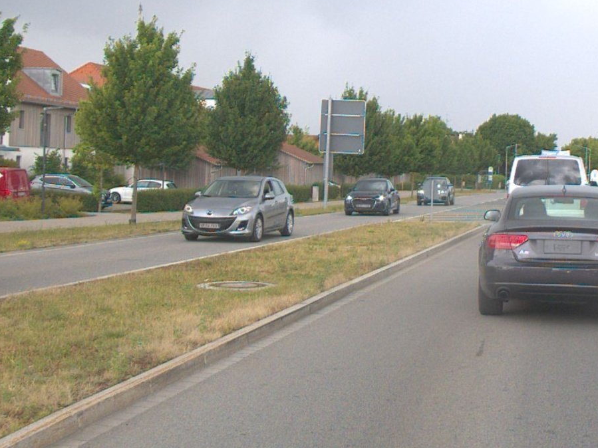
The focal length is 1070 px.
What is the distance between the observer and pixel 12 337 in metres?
9.35

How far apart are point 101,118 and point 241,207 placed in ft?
42.0

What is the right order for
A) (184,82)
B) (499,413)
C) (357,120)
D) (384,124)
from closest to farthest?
(499,413)
(184,82)
(357,120)
(384,124)

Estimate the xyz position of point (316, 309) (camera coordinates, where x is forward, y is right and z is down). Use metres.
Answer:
(11.96, 0.19, 0.90)

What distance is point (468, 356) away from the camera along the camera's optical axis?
30.0 feet

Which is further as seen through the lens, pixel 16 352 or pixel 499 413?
pixel 16 352

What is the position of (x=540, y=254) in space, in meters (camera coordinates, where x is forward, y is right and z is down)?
(10.75, 2.43, 0.30)

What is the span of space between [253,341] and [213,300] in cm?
232

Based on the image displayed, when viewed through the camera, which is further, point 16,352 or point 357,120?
point 357,120

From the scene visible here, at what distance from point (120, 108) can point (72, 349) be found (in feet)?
91.6

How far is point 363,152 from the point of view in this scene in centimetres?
5884

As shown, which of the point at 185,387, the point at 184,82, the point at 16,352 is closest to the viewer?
the point at 185,387

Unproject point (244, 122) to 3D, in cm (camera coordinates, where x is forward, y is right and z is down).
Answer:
(4790, -244, -433)

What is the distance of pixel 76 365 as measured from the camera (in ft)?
26.3

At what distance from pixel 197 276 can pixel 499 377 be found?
25.2 ft

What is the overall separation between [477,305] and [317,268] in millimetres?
4116

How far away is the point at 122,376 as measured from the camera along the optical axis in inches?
296

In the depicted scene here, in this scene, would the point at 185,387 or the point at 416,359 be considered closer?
the point at 185,387

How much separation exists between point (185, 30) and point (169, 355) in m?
30.7

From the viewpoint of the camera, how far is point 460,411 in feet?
23.0

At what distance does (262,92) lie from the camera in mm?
48148

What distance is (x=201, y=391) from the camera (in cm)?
770

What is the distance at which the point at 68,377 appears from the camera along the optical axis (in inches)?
300
